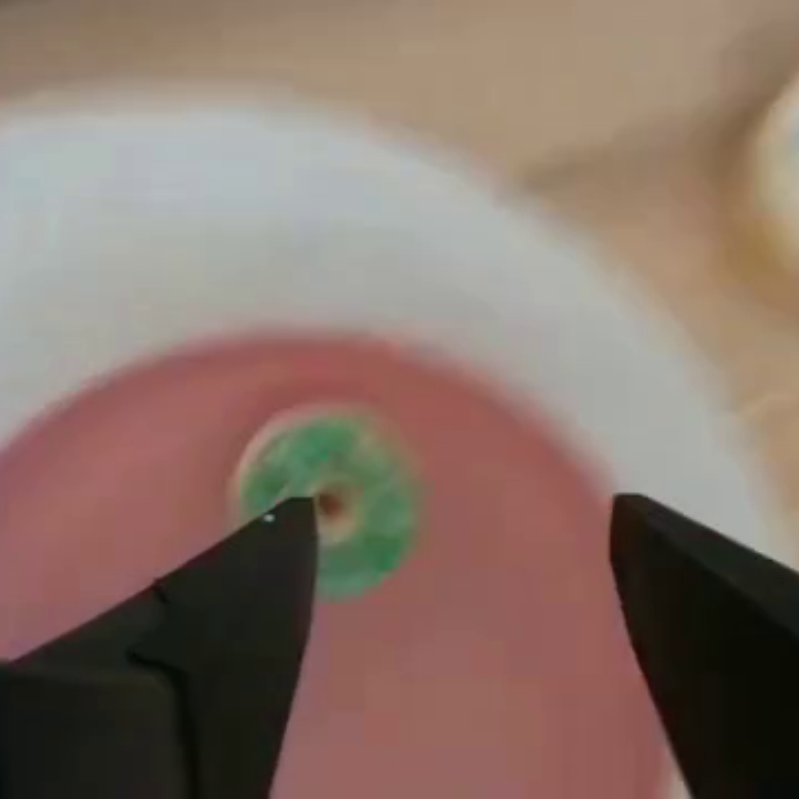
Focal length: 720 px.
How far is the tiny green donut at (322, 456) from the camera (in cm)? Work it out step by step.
Physical size ≈ 5.0 cm
Edge pixels: (266, 426), (401, 561)
Apparent size = √((401 - 266)² + (561 - 426)²) = 191 px
Distance from the camera = focal length · physical size / apparent size = 720 · 5.0 / 191 = 18.8 cm
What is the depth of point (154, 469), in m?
0.179
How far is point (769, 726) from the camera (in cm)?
6.9
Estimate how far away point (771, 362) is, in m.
0.235
